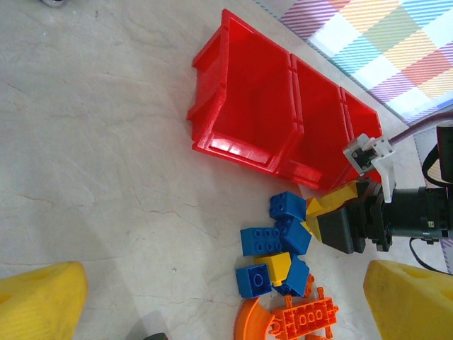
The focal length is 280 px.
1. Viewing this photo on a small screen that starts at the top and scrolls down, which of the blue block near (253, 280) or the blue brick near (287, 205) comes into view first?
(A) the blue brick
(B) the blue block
(A) the blue brick
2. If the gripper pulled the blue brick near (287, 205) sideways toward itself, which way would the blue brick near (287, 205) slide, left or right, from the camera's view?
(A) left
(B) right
(A) left
